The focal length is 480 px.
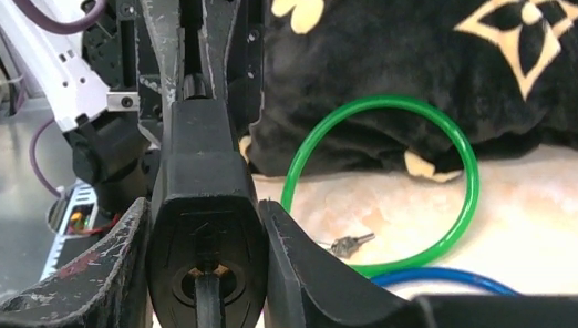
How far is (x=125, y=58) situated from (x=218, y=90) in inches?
3.07

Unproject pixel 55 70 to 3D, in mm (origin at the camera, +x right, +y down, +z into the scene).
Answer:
(-235, -94, 455)

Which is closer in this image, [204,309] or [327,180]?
[204,309]

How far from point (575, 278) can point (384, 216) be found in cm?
18.2

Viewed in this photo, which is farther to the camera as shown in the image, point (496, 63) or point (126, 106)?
point (496, 63)

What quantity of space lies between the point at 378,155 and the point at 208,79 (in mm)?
439

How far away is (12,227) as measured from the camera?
0.573 metres

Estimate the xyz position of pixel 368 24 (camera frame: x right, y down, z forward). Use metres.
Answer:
(0.086, -0.155, 0.540)

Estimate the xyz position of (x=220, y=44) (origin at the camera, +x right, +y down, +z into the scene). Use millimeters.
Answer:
(-27, -46, 184)

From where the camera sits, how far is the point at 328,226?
1.810 feet

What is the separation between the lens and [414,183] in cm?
59.2

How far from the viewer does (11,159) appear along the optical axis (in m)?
0.681

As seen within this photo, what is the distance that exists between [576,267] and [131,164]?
1.523 ft

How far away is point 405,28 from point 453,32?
4.9 cm

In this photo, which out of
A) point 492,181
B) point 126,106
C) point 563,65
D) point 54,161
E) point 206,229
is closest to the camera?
point 206,229

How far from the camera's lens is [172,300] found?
0.113 m

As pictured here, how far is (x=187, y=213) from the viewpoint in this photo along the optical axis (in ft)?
0.332

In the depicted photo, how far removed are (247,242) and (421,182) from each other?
51.2 centimetres

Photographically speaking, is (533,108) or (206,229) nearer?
(206,229)

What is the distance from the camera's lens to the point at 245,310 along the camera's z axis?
0.388 feet

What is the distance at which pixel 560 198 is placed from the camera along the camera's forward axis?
0.561 metres

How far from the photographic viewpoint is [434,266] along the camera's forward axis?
0.504 metres

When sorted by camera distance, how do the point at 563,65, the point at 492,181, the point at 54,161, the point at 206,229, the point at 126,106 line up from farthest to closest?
1. the point at 54,161
2. the point at 492,181
3. the point at 563,65
4. the point at 126,106
5. the point at 206,229
